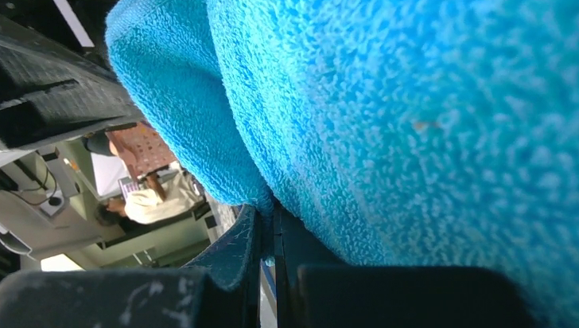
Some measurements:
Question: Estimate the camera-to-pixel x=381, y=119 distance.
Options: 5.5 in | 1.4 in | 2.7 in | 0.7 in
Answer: 2.7 in

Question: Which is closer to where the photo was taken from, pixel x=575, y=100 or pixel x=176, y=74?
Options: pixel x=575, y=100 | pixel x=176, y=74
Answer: pixel x=575, y=100

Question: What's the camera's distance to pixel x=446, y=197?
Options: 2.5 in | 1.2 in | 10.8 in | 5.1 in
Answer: 2.5 in

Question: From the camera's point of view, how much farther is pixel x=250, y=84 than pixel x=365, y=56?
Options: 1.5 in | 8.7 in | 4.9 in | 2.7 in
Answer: 1.5 in

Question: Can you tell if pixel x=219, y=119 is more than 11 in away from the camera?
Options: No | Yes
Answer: No

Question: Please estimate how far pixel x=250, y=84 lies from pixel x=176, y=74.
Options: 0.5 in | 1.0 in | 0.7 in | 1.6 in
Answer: 1.6 in

